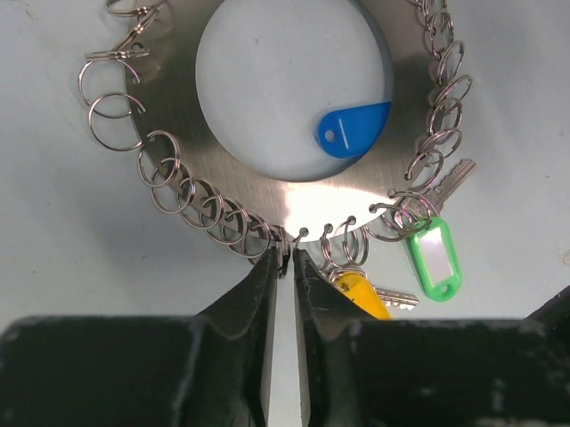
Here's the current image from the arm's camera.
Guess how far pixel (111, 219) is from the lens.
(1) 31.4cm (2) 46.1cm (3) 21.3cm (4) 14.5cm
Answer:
4
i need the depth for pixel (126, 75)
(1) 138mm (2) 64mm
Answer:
1
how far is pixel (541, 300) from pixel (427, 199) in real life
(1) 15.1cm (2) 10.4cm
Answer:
2
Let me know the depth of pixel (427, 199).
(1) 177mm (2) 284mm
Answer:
1
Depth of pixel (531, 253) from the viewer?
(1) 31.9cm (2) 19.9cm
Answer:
2
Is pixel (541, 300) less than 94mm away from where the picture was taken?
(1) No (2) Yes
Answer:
1
